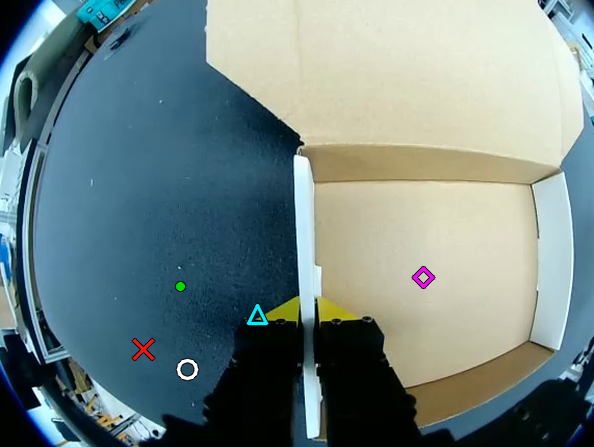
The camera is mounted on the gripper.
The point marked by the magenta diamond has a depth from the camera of 108 mm.
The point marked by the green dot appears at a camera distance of 122 mm.
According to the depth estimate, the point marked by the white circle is 117 mm from the camera.
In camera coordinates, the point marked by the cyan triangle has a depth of 115 mm.
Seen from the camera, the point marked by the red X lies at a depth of 122 mm.
